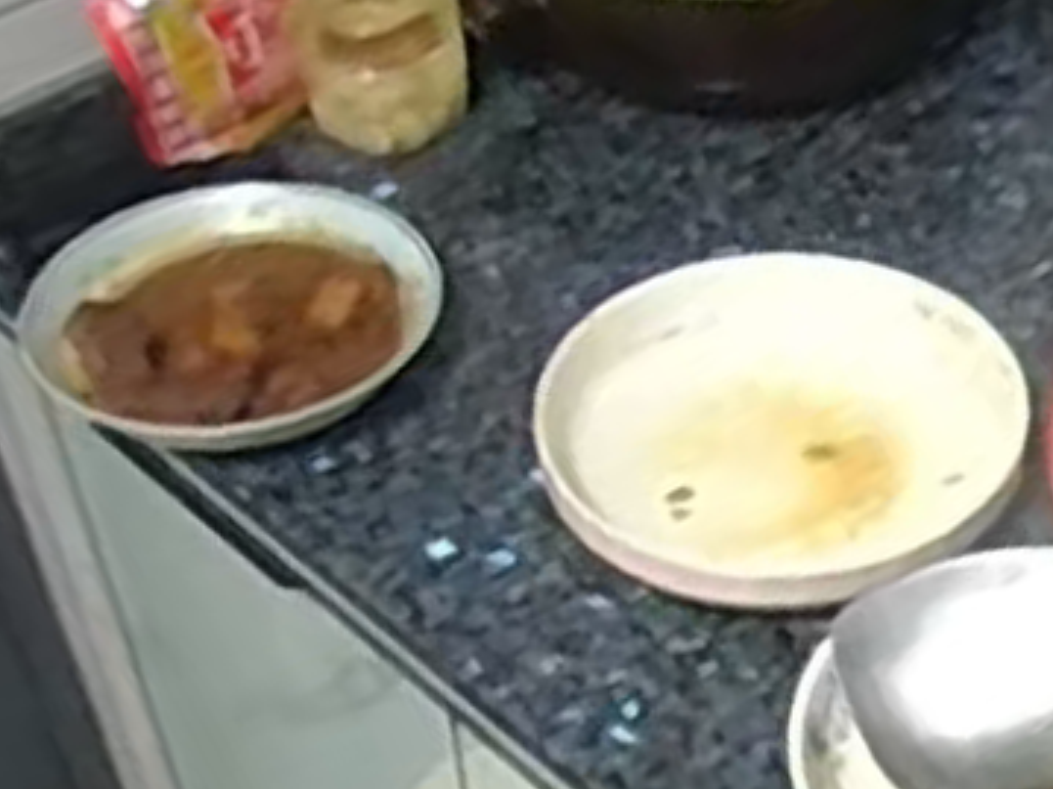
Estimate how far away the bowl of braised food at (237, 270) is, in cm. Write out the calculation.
Opposite edges: (28, 365), (440, 261)
True span ~ 20.7 cm
Apparent span = sqrt((440 - 28)**2 + (365 - 261)**2) = 425 px
Focal length ~ 2060 px
Depth = focal length * true span / apparent span = 2060 * 20.7 / 425 = 100.3 cm
